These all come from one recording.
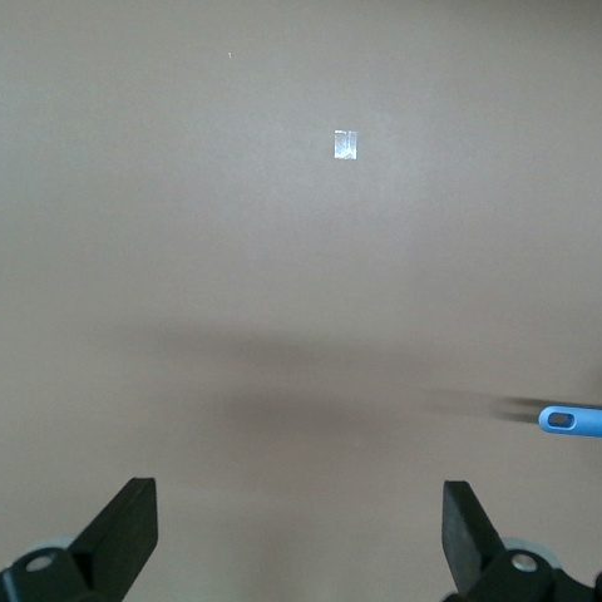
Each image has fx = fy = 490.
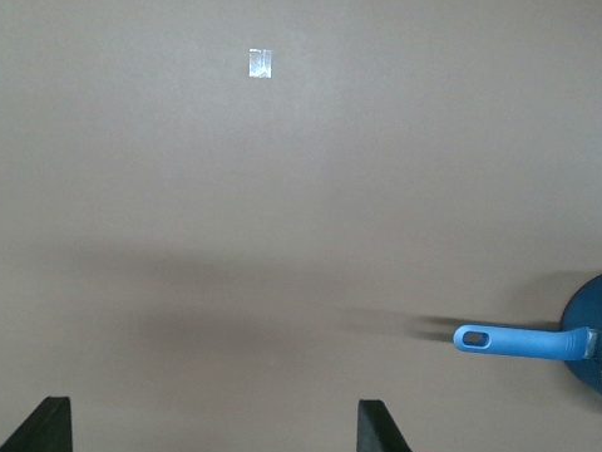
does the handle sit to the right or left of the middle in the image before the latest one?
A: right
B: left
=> A
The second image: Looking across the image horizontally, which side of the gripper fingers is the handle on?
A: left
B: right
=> B
